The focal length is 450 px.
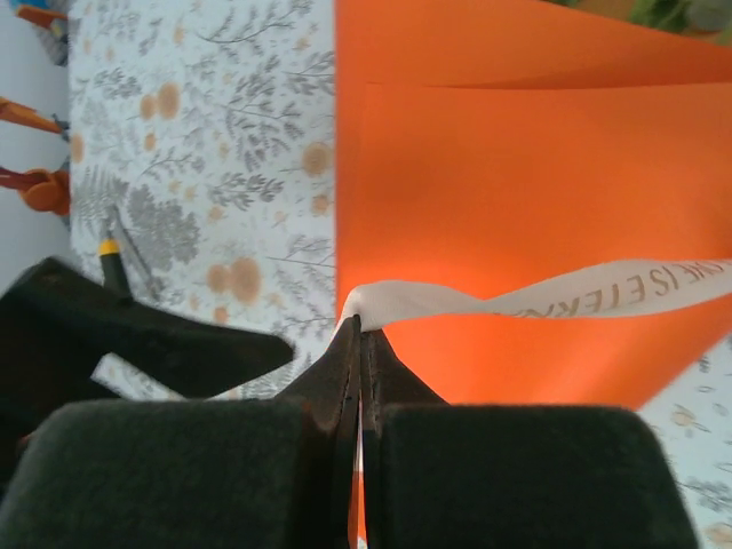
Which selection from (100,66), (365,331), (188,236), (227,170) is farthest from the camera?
(100,66)

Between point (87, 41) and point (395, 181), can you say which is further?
point (87, 41)

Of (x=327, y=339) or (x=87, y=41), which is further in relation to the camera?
(x=87, y=41)

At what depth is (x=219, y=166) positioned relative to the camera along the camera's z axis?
1.473 feet

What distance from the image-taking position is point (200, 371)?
0.725ft

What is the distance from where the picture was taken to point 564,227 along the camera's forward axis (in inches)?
9.24

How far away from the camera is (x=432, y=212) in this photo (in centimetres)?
27.7

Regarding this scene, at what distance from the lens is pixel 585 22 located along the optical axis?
23.1cm

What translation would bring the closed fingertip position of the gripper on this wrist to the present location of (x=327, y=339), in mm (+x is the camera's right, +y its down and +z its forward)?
(-33, 38, 241)

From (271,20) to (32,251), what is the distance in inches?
20.74

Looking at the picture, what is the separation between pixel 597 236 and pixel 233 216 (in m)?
0.33

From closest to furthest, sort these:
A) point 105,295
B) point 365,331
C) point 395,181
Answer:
point 365,331, point 105,295, point 395,181

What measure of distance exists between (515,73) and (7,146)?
686 mm

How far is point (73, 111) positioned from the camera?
60.5 centimetres

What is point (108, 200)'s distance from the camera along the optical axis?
0.57 metres

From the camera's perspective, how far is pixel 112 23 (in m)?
0.53

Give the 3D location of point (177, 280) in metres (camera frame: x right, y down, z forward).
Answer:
(-0.214, 0.009, 0.504)

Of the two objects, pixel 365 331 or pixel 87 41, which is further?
pixel 87 41

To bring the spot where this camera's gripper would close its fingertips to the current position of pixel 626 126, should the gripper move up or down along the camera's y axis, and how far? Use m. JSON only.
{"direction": "up", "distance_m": 0.088}

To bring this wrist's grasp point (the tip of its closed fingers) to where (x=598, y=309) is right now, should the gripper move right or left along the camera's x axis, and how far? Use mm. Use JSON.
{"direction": "right", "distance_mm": 82}

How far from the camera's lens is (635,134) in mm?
208

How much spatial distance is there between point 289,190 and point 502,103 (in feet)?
0.69

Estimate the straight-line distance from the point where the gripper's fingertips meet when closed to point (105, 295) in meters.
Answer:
0.13

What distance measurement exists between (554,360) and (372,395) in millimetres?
203

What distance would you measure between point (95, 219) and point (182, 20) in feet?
0.95

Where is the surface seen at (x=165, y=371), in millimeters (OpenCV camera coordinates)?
(-100, 48, 220)

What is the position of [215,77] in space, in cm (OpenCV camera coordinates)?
(-15.1, -19.3, 44.1)
